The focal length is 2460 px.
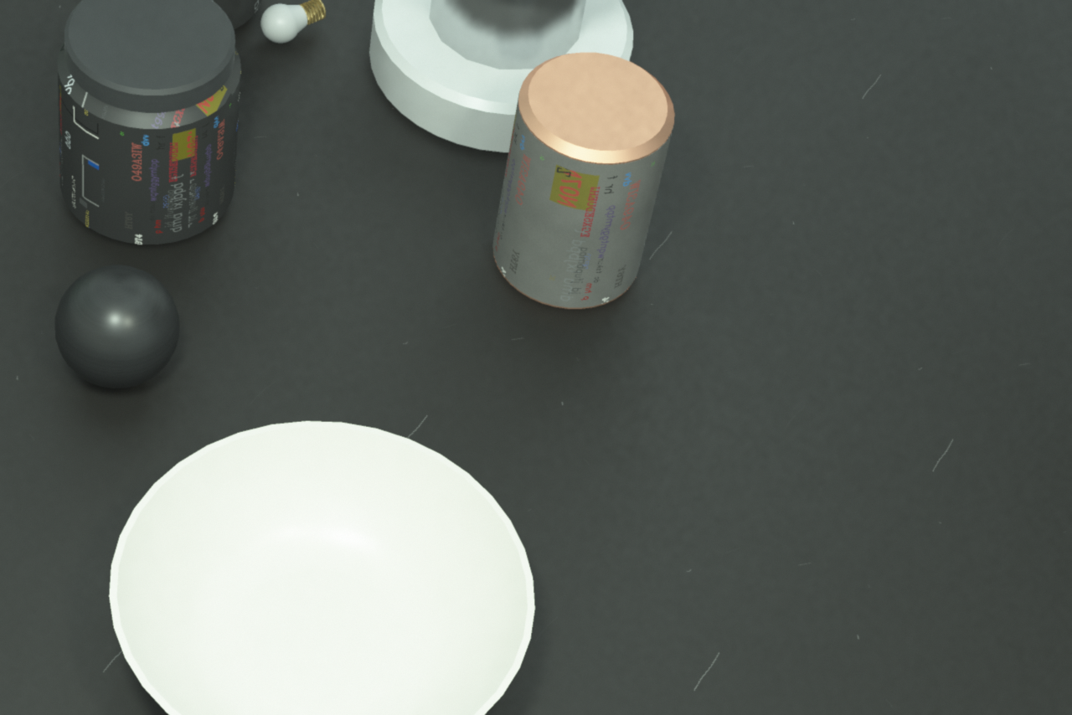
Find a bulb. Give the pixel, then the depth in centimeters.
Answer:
(290, 19), 129.5 centimeters

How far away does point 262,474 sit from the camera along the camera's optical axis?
1.088 metres

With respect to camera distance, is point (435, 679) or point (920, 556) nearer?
point (435, 679)

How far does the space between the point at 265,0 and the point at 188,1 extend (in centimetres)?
16.5

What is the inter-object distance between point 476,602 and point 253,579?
9.9cm

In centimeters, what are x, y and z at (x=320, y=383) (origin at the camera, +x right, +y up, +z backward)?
(-10.2, -1.2, -116.3)

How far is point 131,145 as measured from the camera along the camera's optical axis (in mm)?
1145

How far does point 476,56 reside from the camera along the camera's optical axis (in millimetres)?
1265

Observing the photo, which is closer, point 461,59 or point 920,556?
point 920,556

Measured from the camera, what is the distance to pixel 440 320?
1.198 metres

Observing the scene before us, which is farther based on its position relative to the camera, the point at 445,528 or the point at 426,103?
the point at 426,103

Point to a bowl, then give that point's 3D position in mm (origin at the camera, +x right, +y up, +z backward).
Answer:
(321, 579), at (-95, -98, -1086)

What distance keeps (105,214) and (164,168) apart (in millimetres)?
47

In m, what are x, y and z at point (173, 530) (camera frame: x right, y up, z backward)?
(-0.156, -0.075, -1.063)

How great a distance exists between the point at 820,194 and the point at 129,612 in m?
0.456

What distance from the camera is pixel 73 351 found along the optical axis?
1112 mm

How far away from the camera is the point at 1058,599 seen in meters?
1.138

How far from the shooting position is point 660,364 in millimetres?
1198

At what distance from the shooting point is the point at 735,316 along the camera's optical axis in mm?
1226
